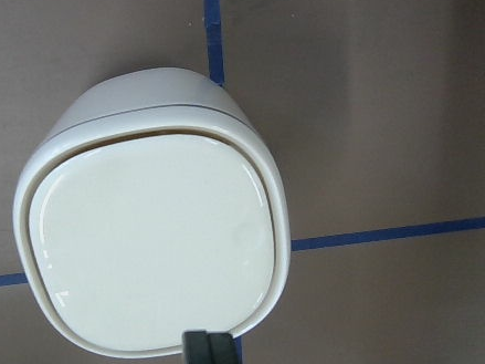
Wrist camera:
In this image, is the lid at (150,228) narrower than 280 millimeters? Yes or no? Yes.
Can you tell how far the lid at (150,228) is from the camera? 236 millimeters, roughly.
